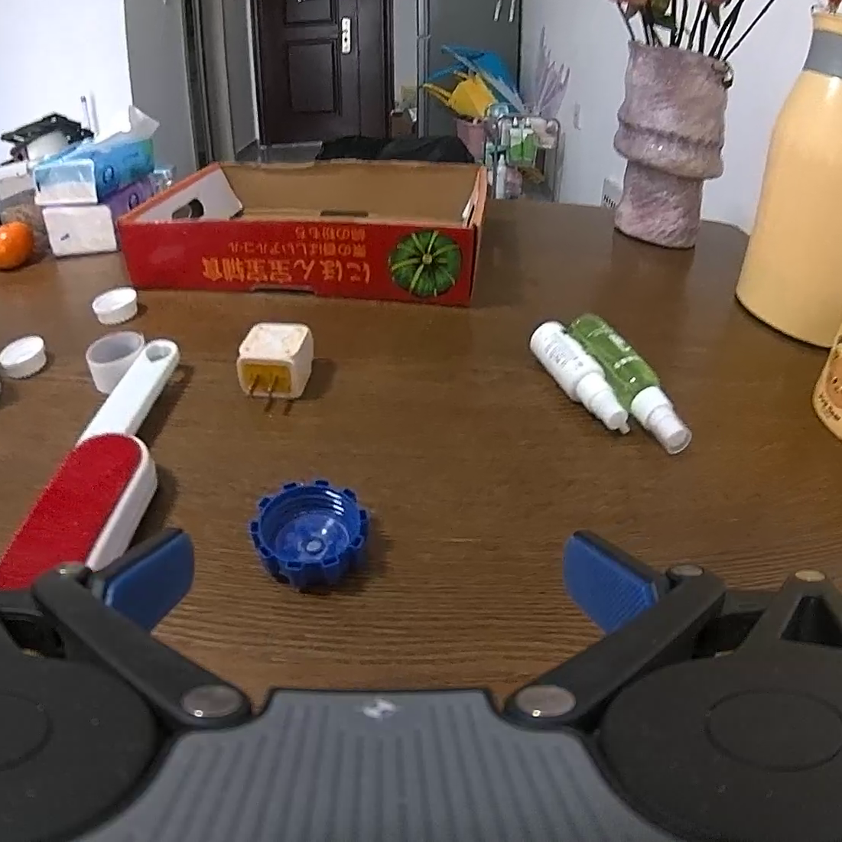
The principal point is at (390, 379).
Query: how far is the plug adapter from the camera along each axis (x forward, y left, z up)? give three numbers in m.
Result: [0.355, 0.066, 0.024]
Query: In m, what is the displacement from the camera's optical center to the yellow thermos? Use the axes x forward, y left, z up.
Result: [0.357, -0.389, 0.188]
